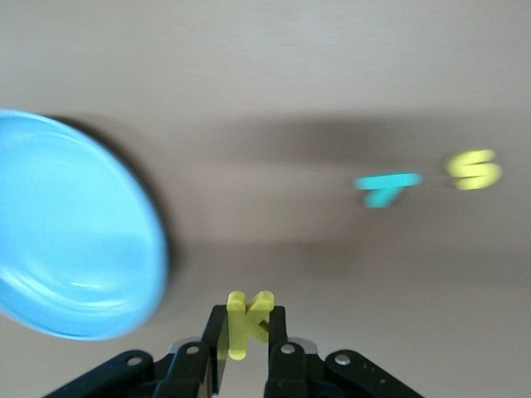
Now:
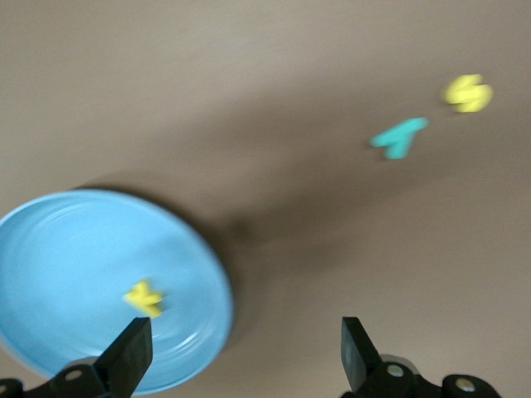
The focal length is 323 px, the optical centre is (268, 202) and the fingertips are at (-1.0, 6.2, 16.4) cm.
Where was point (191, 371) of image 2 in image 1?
[99, 332]
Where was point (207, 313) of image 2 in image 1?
[137, 286]
